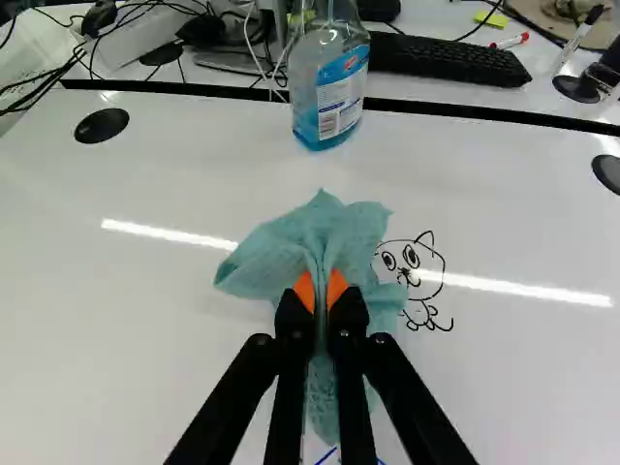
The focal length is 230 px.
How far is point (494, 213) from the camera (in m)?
0.299
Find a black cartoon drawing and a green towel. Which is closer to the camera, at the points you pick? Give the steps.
Black cartoon drawing: at (399, 259), depth ≈ 27.0 cm
Green towel: at (325, 234), depth ≈ 15.7 cm
Comparison: 15.7 < 27.0
Answer: green towel
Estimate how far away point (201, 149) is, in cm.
35.2
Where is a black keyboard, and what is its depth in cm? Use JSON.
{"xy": [414, 55], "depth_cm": 41.0}
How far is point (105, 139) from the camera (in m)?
0.364
